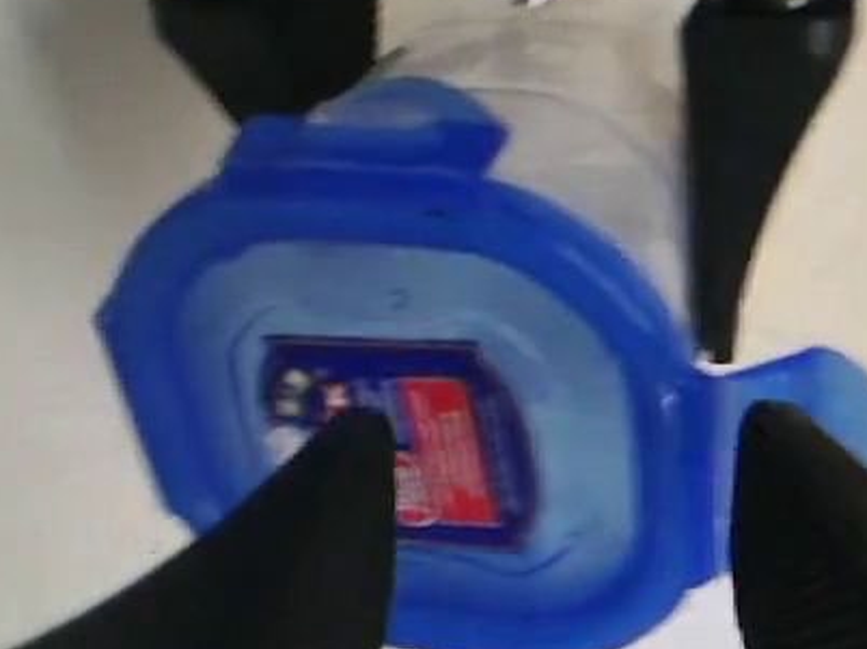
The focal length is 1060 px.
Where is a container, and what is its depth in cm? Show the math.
Location: (445, 251)
Edges: (288, 116), (652, 627)
Size in pixels = sqrt((652 - 288)^2 + (627 - 116)^2) = 627 px
True size ≈ 7.6 cm
Distance from the camera = focal length * true size / size in pixels = 1060 * 7.6 / 627 = 12.8 cm
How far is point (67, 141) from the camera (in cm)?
27.4
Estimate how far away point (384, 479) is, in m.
0.11
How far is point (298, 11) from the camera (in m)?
0.18
